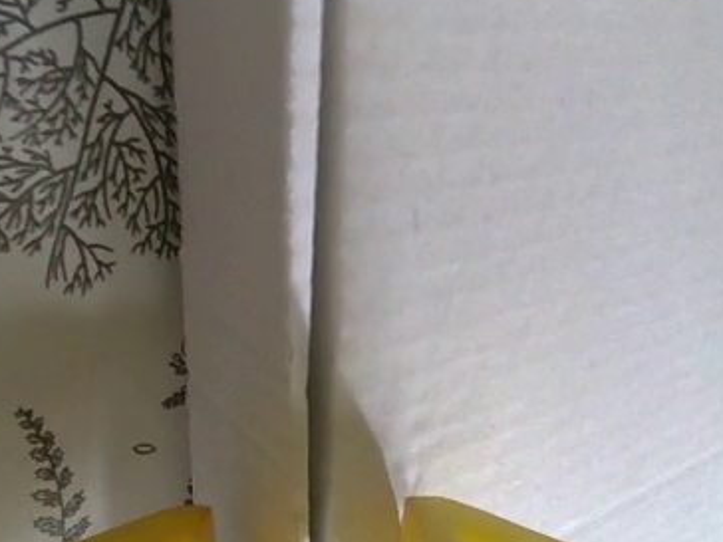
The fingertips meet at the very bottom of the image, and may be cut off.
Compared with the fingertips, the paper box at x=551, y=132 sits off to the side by 3 cm right.
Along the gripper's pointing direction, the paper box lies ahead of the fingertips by 2 cm.
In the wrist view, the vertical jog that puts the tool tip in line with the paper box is 4 cm up.
